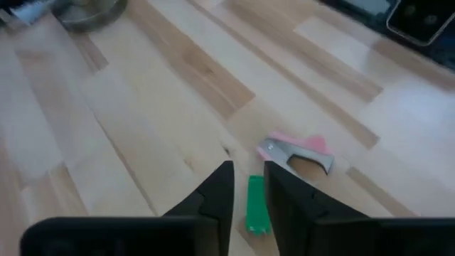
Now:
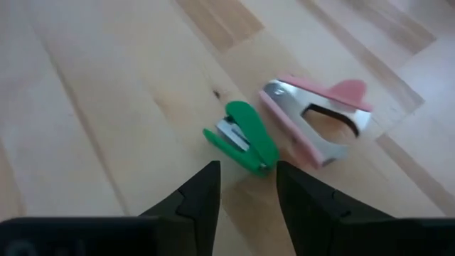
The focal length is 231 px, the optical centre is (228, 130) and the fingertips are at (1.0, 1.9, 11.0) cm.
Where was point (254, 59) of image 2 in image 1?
[251, 121]
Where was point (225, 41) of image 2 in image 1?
[227, 110]
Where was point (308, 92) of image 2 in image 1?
[290, 145]
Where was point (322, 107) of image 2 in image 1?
[300, 156]
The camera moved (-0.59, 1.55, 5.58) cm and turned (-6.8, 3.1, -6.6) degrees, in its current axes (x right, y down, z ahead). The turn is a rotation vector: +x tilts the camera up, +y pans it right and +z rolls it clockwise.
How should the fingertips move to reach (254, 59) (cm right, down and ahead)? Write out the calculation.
In image 1: (251, 121)
Lens distortion: small
Without the rotation = (251, 121) rotated by (6.8, -3.1, 6.6) degrees = (241, 95)
Parallax in y = 95 - 59 = 36 px
Pixels from centre = 95 - 130 = -35 px
Depth = (focal length * move down - pixels from centre * move ahead) / parallax = (231 * 1.55 - (-35) * 5.58) / 36 = (358.05 - (-195.3)) / 36 = 553.35 / 36 = 15.4 cm
Right of the camera = (x - centre x) * depth / focal length = (254 - 228) * 15.4 / 231 = 1.7 cm
Down from the camera = (y - centre y) * depth / focal length = (59 - 130) * 15.4 / 231 = -4.7 cm
From the fingertips = (right, down, depth) - fingertips = (1.7, -4.7, 15.4) - (1.0, 1.9, 11.0) = (0.7, -6.6, 4.4) cm
Between the fingers? no
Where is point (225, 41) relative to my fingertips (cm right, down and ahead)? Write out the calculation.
In image 1: (227, 110)
Lens distortion: small
Without the rotation = (227, 110) rotated by (6.8, -3.1, 6.6) degrees = (218, 81)
Parallax in y = 81 - 41 = 40 px
Pixels from centre = 81 - 130 = -49 px
Depth = (focal length * move down - pixels from centre * move ahead) / parallax = (231 * 1.55 - (-49) * 5.58) / 40 = (358.05 - (-273.42)) / 40 = 631.47 / 40 = 15.8 cm
Right of the camera = (x - centre x) * depth / focal length = (225 - 228) * 15.8 / 231 = -0.2 cm
Down from the camera = (y - centre y) * depth / focal length = (41 - 130) * 15.8 / 231 = -6.1 cm
From the fingertips = (right, down, depth) - fingertips = (-0.2, -6.1, 15.8) - (1.0, 1.9, 11.0) = (-1.2, -8.0, 4.8) cm
Between the fingers? no
